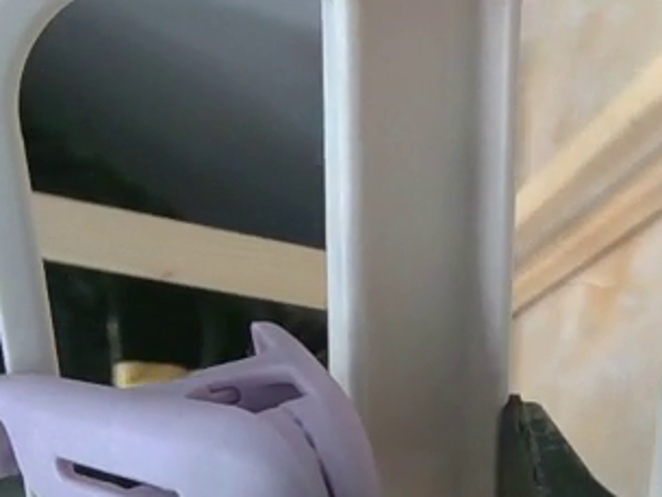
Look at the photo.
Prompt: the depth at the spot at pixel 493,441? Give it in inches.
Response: About 5.3 in.

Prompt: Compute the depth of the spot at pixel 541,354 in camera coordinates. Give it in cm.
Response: About 39.7 cm.

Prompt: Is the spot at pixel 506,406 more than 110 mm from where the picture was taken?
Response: Yep.

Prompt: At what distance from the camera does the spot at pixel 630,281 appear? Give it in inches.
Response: About 13.1 in.

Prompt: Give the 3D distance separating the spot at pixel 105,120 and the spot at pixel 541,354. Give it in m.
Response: About 0.481 m.

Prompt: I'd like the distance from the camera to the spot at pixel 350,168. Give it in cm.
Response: About 12.1 cm.

